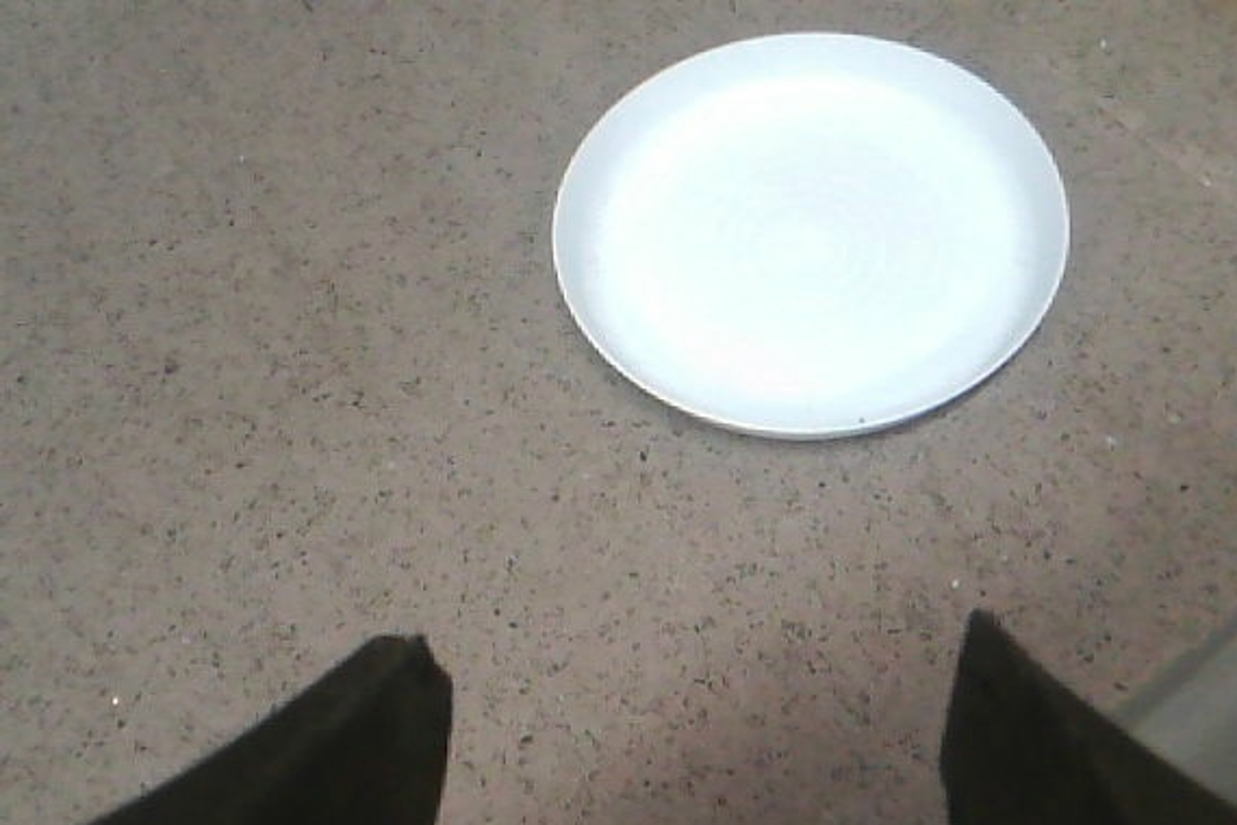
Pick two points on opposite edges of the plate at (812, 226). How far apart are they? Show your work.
True span ≈ 18.2 cm
Opposite edges: (554, 235), (1066, 235)
Span in pixels = 1066 − 554 = 512 px
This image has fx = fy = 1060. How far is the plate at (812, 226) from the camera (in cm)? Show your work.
Distance from the camera = focal length × true span / span in pixels = 1060 × 18.2 / 512 = 37.7 cm
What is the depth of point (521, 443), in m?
0.372
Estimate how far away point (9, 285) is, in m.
0.423
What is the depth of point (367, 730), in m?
0.098
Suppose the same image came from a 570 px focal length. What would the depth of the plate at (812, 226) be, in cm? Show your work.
Distance from the camera = focal length × true span / span in pixels = 570 × 18.2 / 512 = 20.3 cm
